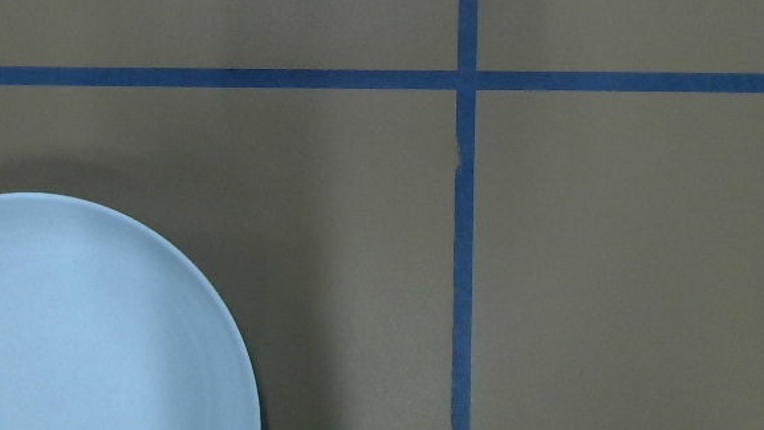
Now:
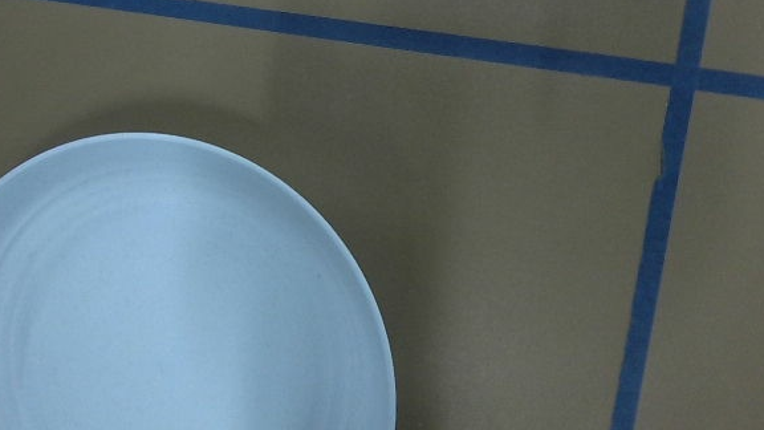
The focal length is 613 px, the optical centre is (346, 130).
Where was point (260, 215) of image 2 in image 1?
[124, 251]
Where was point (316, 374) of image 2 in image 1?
[195, 384]
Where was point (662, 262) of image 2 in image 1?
[472, 236]
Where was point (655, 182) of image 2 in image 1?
[456, 171]
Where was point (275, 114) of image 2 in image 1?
[128, 159]
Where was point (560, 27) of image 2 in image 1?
[360, 52]
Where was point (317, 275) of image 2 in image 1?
[181, 295]
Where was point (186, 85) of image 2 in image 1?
[44, 144]
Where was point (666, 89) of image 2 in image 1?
[453, 92]
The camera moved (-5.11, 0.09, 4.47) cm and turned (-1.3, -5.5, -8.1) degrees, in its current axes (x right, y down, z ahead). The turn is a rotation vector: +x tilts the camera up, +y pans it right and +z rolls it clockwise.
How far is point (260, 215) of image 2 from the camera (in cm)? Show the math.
Match in image 1: (124, 251)
Lens distortion: small
Without the rotation = (124, 251) rotated by (1.3, 5.5, 8.1) degrees = (176, 206)
Disparity in x = 176 - 260 = -84 px
Pixels from centre = 176 - 346 = -170 px
Depth = (focal length * move right - pixels from centre * move ahead) / disparity = (613 * (-5.11) - (-170) * 4.47) / (-84) = (-3132.43 - (-759.9)) / (-84) = -2372.53 / (-84) = 28.2 cm
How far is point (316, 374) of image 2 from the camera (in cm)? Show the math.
Match in image 1: (195, 384)
Lens distortion: small
Without the rotation = (195, 384) rotated by (1.3, 5.5, 8.1) degrees = (225, 344)
Disparity in x = 225 - 316 = -91 px
Pixels from centre = 225 - 346 = -121 px
Depth = (focal length * move right - pixels from centre * move ahead) / disparity = (613 * (-5.11) - (-121) * 4.47) / (-91) = (-3132.43 - (-540.87)) / (-91) = -2591.56 / (-91) = 28.5 cm
